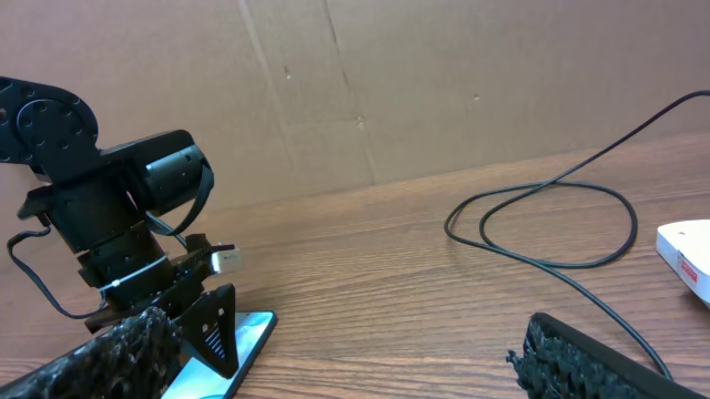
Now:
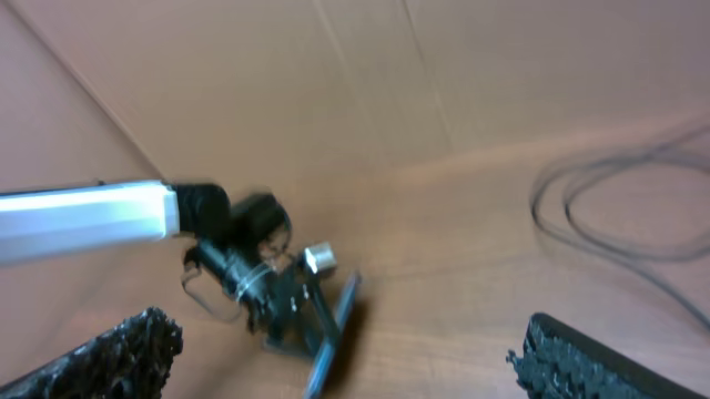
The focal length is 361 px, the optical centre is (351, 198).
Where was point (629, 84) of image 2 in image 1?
[538, 124]
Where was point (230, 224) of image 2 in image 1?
moved
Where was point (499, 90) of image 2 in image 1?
[420, 120]
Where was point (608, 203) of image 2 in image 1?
[521, 220]
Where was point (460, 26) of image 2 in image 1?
[383, 50]
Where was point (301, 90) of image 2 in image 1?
[221, 104]
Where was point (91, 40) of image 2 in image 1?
out of view
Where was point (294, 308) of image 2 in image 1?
moved
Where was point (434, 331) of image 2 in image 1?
[320, 354]
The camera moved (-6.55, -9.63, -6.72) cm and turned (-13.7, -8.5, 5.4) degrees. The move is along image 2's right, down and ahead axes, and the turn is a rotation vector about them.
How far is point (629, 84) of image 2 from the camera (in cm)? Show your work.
In image 1: (538, 124)
Lens distortion: small
With the camera's turn undone = (538, 124) rotated by (13.7, 8.5, -5.4) degrees = (621, -10)
Disparity in y = -10 - 84 = -94 px
Pixels from centre = -10 - 198 = -208 px
Depth = (focal length * move down - pixels from centre * move ahead) / disparity = (361 * (-9.63) - (-208) * (-6.72)) / (-94) = (-3476.43 - 1397.76) / (-94) = -4874.19 / (-94) = 51.9 cm
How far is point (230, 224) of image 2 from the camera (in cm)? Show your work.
In image 1: it moved, so can't triangulate
Depth by eye ~ 41.9 cm
